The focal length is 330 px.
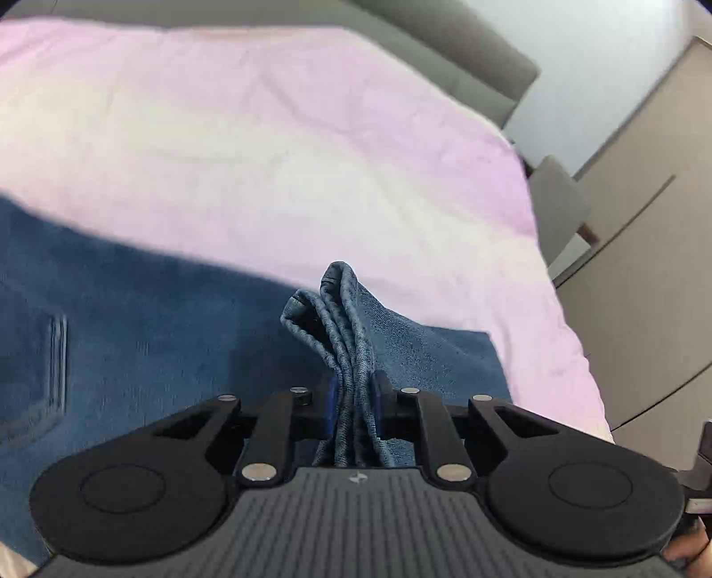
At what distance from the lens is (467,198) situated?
0.644 m

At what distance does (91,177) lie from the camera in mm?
218

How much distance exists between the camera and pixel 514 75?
3.122 ft

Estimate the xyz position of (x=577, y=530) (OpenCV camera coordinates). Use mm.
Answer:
(38, 40, 37)

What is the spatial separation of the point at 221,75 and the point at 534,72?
1220mm

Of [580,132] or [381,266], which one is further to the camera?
[580,132]

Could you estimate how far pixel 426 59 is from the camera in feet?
2.756

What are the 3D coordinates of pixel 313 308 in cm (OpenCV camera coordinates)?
(-2.2, 0.4, 15.9)

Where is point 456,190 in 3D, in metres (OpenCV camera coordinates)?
(0.205, -0.228, 0.638)

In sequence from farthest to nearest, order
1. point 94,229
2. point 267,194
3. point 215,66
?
point 215,66
point 267,194
point 94,229

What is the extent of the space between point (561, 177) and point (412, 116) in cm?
76.5

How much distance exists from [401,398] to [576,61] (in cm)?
176.4

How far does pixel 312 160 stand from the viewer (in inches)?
16.73

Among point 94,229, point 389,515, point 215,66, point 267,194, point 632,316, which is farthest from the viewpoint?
point 632,316

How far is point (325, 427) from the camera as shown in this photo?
95 millimetres

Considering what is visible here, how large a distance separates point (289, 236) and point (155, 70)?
1.312 feet

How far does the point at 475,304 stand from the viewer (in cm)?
42.3

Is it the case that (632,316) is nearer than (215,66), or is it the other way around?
(215,66)

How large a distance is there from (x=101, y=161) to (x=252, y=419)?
1.054ft

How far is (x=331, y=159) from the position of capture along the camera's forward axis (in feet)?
1.488

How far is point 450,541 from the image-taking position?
4.2cm

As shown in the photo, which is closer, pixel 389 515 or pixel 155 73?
pixel 389 515

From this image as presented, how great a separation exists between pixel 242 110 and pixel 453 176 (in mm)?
449
